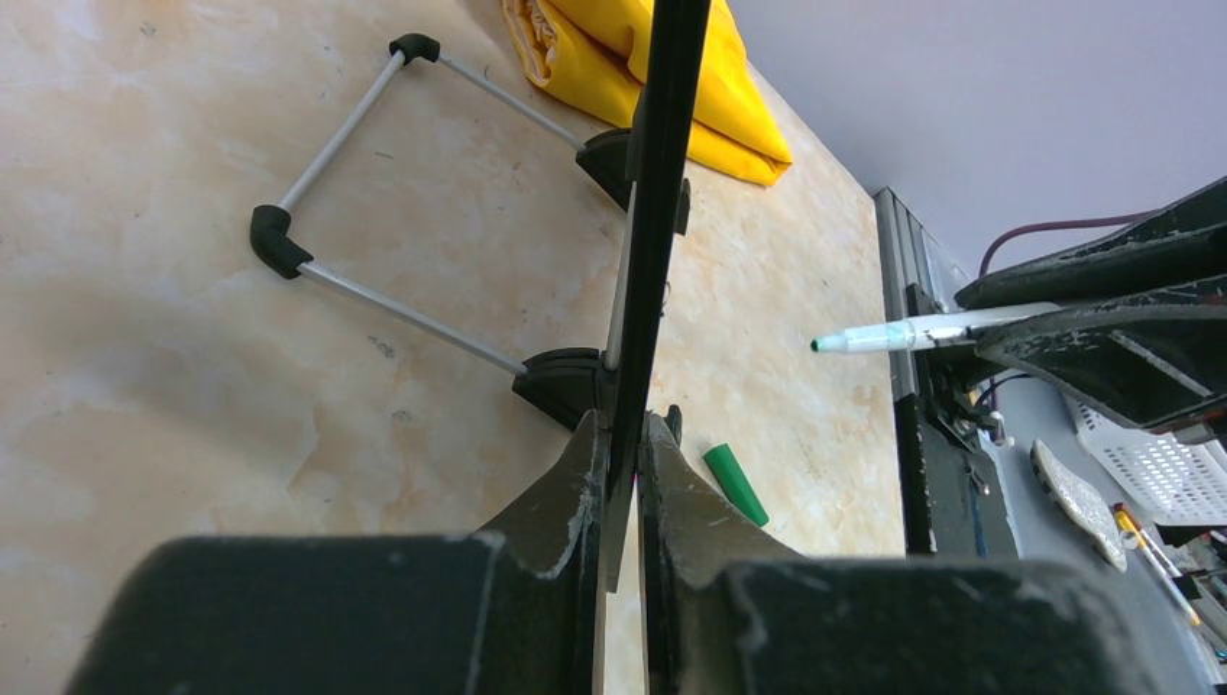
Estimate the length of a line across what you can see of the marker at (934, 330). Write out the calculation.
True size ~ 6.5 cm
Opposite edges: (812, 348), (1039, 316)
Apparent size = sqrt((1039 - 812)**2 + (348 - 316)**2) = 229 px
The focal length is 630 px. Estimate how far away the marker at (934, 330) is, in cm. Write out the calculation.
Distance from the camera = focal length * true size / apparent size = 630 * 6.5 / 229 = 17.9 cm
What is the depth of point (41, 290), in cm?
15.6
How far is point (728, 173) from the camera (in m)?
0.481
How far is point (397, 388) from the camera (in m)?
0.209
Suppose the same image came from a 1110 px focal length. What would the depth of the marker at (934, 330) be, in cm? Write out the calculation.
Distance from the camera = focal length * true size / apparent size = 1110 * 6.5 / 229 = 31.5 cm
